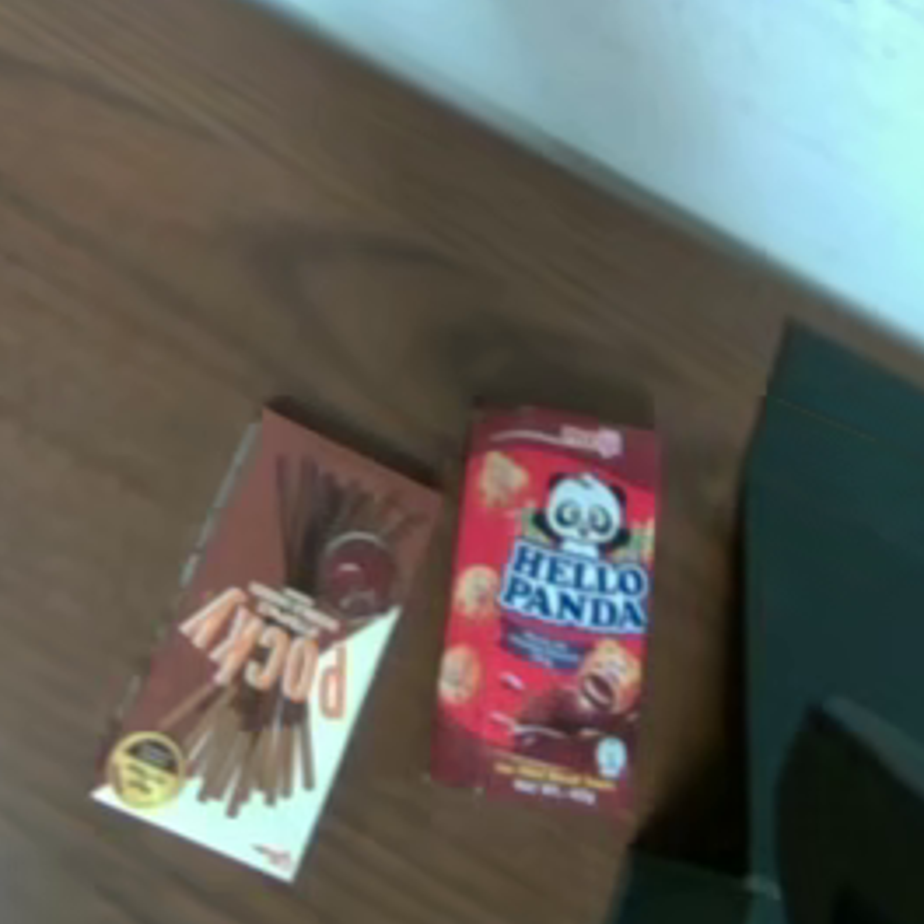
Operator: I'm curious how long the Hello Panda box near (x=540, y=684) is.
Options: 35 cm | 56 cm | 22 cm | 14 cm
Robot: 14 cm
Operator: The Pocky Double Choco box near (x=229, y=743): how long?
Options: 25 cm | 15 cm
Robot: 15 cm
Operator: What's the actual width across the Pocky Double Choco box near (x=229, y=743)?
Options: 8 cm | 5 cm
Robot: 8 cm
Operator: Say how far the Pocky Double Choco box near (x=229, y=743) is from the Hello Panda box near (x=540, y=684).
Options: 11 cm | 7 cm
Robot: 11 cm
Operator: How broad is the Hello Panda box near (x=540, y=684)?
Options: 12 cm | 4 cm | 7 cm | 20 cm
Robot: 7 cm
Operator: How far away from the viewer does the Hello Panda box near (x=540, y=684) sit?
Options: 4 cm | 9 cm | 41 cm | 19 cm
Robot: 41 cm
